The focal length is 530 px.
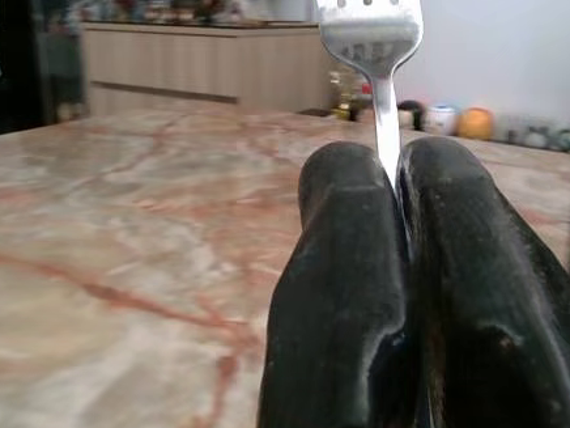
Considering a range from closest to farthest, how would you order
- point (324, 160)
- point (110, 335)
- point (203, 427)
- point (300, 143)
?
point (324, 160) → point (203, 427) → point (110, 335) → point (300, 143)

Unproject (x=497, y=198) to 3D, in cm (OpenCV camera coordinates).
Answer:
(3.0, -0.2, 7.2)

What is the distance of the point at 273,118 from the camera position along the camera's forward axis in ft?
3.29

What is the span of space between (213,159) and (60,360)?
44.6 centimetres

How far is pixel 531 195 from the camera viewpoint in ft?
2.17

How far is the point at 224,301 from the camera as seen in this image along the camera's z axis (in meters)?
0.41

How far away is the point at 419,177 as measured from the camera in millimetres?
82

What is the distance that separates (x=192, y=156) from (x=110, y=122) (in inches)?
10.16

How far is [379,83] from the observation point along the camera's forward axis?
0.369 feet

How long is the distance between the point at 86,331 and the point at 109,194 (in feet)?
0.84

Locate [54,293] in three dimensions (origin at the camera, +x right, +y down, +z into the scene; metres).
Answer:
(-0.172, 0.059, 0.410)

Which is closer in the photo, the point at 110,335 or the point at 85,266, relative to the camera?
the point at 110,335

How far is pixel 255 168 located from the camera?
71.5cm

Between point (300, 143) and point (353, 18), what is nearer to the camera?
point (353, 18)

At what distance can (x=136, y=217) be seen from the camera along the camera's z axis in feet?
1.78

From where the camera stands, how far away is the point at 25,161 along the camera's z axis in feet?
2.39

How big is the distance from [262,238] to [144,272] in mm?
115

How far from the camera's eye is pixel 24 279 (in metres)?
0.43

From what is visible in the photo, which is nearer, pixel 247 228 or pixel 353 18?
pixel 353 18

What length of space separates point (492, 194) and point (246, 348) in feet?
0.99

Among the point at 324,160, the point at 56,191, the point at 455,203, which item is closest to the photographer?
the point at 455,203

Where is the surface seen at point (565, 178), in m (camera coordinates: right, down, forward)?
(0.412, -0.051, 0.743)

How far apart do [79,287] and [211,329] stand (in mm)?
119
